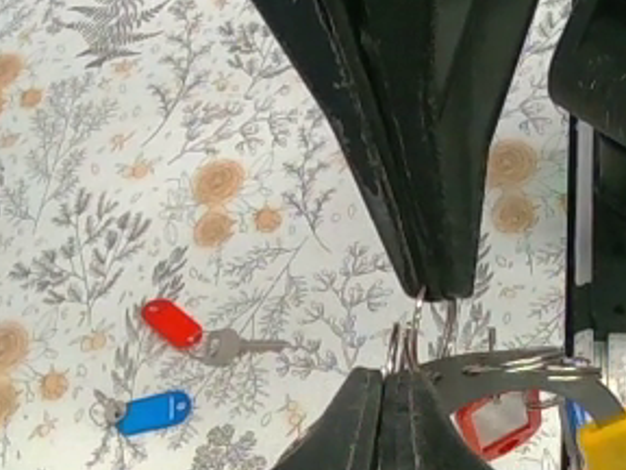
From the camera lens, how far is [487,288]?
1.639 feet

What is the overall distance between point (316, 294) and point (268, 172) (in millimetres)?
111

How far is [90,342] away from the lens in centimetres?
56.2

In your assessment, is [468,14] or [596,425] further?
[596,425]

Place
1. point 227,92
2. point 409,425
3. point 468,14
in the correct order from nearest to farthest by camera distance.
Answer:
point 409,425 → point 468,14 → point 227,92

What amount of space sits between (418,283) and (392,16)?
0.05 m

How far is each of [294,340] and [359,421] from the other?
40.9cm

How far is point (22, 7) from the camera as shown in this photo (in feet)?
2.62

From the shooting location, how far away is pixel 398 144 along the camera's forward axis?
0.469 ft

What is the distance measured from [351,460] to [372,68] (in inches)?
2.63

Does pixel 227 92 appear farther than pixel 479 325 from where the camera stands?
Yes

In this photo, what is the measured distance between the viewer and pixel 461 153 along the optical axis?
0.15m

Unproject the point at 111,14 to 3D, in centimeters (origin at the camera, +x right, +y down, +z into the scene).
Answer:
(-17.1, -18.9, 75.7)

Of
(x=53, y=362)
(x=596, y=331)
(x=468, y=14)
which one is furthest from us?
(x=53, y=362)

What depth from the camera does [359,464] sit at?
3.76 inches

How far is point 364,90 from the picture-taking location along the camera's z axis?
0.14 m

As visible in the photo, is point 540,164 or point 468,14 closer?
point 468,14

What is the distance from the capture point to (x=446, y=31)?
0.15 metres

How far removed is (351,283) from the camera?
1.736ft

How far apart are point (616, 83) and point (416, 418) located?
32.6 cm

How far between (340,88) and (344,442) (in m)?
0.06

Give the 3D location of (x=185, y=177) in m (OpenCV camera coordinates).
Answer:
(-0.089, -0.041, 0.621)

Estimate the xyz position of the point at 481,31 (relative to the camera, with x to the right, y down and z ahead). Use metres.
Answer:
(0.033, -0.040, 0.166)
